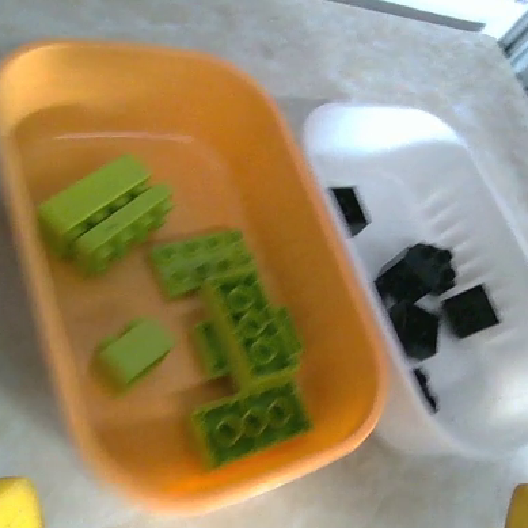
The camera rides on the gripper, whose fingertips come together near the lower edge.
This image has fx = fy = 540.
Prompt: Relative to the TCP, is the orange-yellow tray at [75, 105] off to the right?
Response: no

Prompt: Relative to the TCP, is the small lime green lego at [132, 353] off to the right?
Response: no

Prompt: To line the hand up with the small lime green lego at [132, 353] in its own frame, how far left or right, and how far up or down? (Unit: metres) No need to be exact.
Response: left by 0.07 metres, down by 0.06 metres

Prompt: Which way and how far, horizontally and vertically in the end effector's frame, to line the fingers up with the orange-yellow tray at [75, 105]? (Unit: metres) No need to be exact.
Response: left by 0.12 metres, up by 0.05 metres

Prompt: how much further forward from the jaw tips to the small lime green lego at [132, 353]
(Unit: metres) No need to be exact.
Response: 0.15 metres

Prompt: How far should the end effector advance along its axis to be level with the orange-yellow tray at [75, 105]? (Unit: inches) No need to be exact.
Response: 10 inches

